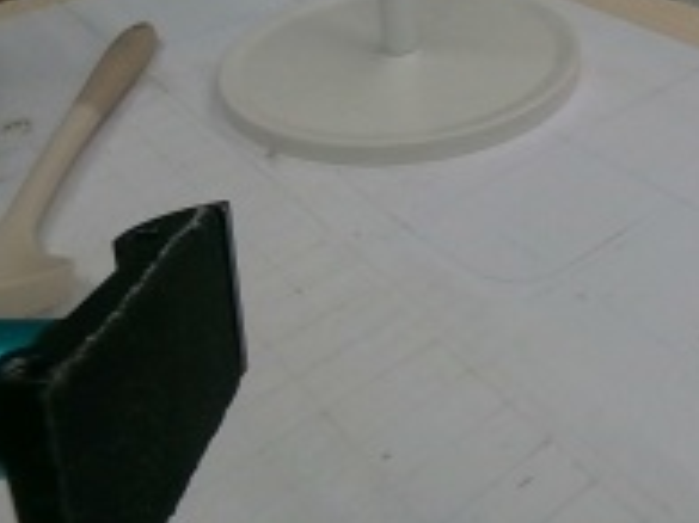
Input: Estimate, in the real 3D scene, the distance from pixel (575, 514) to pixel (8, 209). Measure in meters.
Output: around 0.293 m
Input: Estimate, in the real 3D scene, the distance from pixel (435, 202) to pixel (30, 381). Measure in meters.
Output: around 0.292 m
Input: Estimate, in the real 3D scene, the distance from pixel (442, 499) to pixel (130, 288). Measure in meters.
Output: around 0.177 m
Input: In terms of distance from the camera, does pixel (155, 256) exceed pixel (435, 202)? Yes or no?
Output: no
